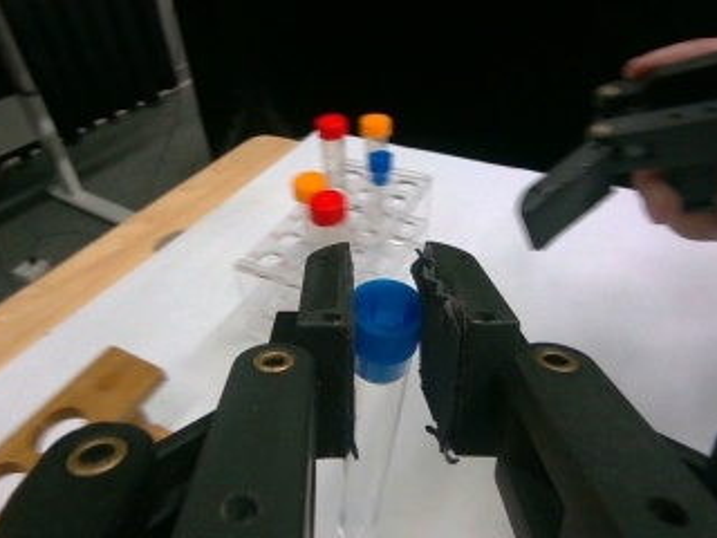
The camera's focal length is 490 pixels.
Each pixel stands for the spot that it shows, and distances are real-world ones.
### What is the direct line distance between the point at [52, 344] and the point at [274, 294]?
Somewhere around 176mm.

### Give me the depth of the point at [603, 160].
I'd say 189mm.

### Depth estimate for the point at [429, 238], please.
Depth: 448mm.

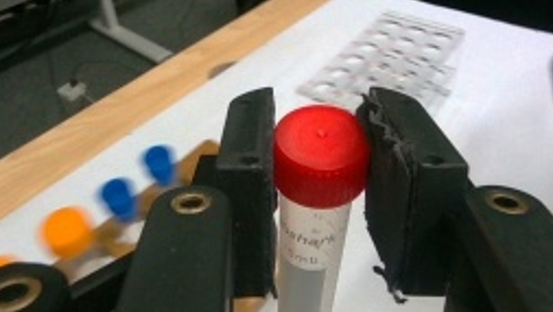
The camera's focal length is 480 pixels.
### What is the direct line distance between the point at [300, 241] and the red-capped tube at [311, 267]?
Somewhere around 13mm.

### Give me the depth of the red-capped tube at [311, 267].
I'd say 118mm.

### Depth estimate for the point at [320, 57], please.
Depth: 532mm.

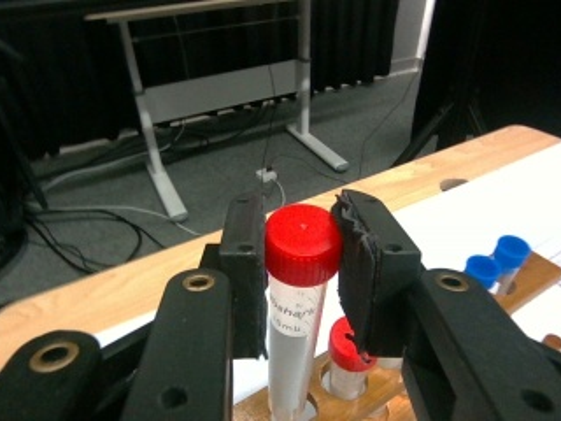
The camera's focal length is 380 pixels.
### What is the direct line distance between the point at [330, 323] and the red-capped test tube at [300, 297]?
Somewhere around 236mm.

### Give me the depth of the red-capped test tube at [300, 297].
I'd say 100mm.

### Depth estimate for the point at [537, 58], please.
Depth: 1190mm.

